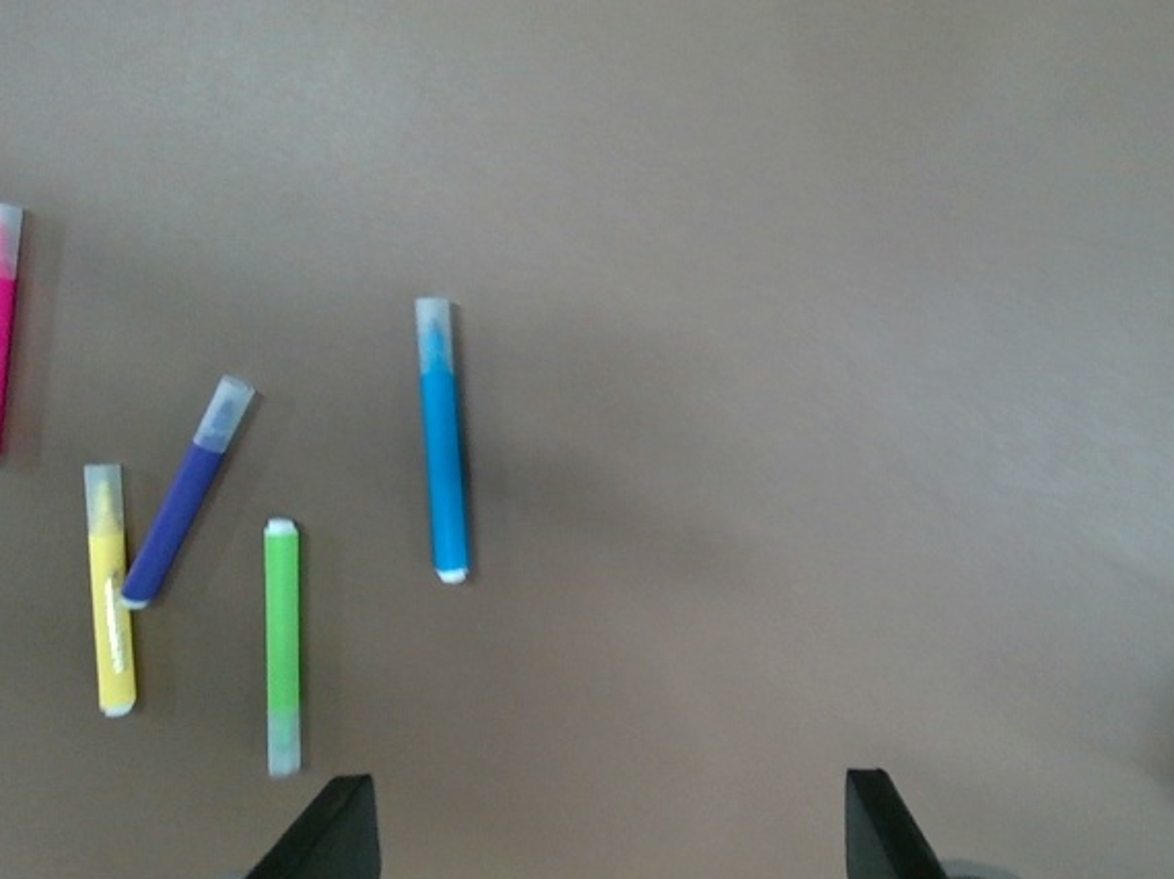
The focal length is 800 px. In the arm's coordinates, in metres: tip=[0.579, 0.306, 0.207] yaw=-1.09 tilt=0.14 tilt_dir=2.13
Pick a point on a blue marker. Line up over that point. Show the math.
Blue marker: at (194, 478)
Spot straight below the gripper: (702, 567)
Offset right in the image: about -0.246 m
Offset up in the image: about 0.044 m
Image right, in the arm's axes = (cos(yaw), sin(yaw)) = (cos(-1.09), sin(-1.09)) = (0.462, -0.887)
Image up, in the arm's axes = (-sin(yaw), cos(yaw)) = (0.887, 0.462)
Move = offset right * image right + offset up * image up = -0.246 * (0.462, -0.887) + 0.044 * (0.887, 0.462) = (-0.075, 0.239) m
Goal = tip + move = (0.579, 0.306) + (-0.075, 0.239) = (0.504, 0.545) m
Distance to move = sqrt((-0.075)^2 + 0.239^2) = 0.250 m
Lined up to begin with (within 0.02 m)? 0.250 >= 0.02, so no
